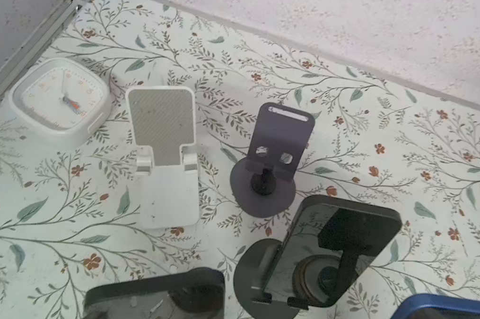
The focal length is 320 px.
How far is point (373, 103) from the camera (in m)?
0.51
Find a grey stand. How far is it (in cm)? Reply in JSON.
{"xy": [274, 314], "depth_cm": 33.9}
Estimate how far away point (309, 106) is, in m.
0.49
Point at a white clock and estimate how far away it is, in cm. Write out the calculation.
Location: (60, 97)
Edges: (28, 71), (95, 129)
Size in pixels = sqrt((95 - 28)^2 + (129 - 71)^2) = 89 px
Actual size ≈ 10.2 cm
Depth = focal length * actual size / size in pixels = 320 * 10.2 / 89 = 36.7 cm
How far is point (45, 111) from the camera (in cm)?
37.4
